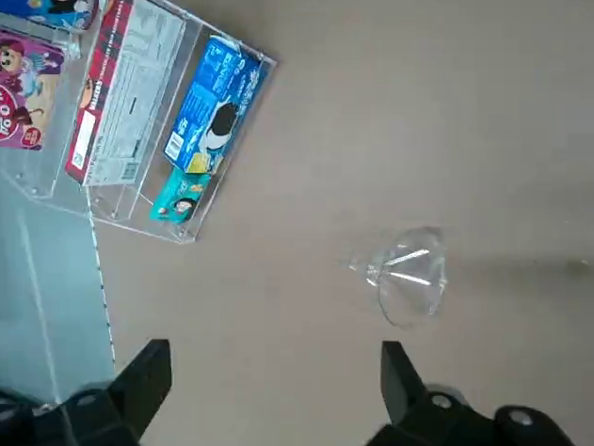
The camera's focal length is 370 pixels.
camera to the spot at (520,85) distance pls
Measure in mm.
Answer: About 386 millimeters from the camera.
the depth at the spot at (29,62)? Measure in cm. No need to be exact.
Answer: It's roughly 43 centimeters from the lens.
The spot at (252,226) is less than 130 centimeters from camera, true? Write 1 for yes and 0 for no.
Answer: 1
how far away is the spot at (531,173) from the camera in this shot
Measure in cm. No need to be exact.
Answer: About 39 centimeters from the camera.
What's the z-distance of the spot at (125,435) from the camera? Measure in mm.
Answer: Close to 77 millimeters.
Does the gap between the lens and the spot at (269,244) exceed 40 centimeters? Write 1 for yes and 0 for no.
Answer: 1
